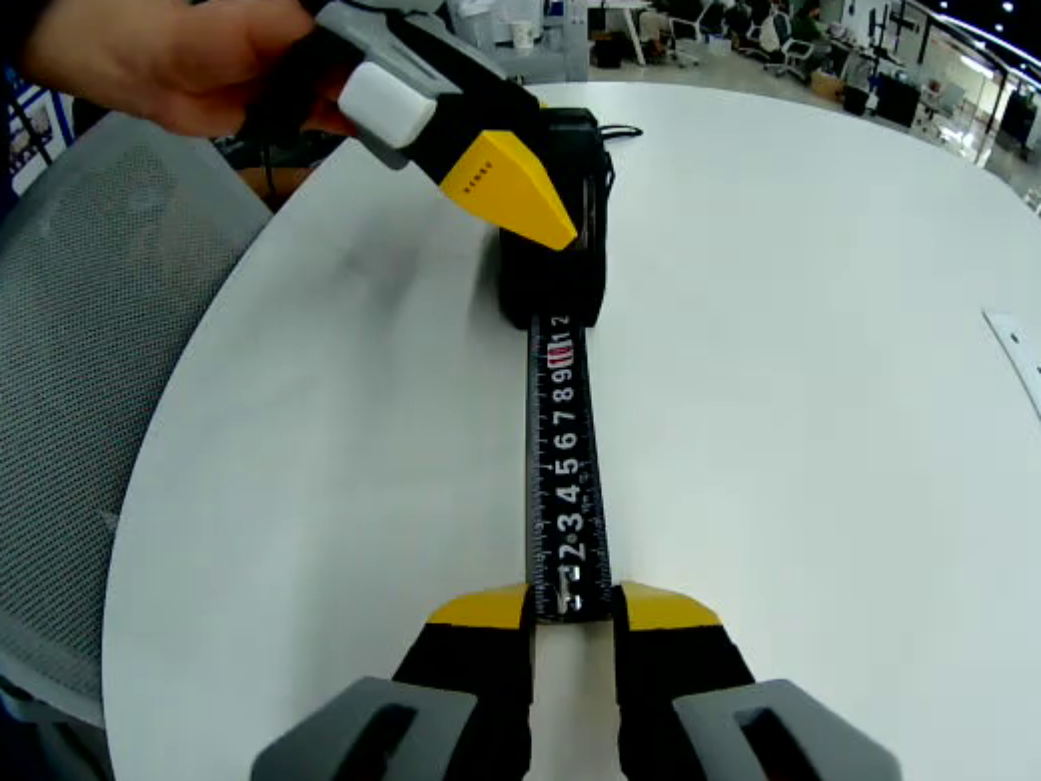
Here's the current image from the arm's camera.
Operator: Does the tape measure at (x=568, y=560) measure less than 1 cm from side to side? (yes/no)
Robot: No.
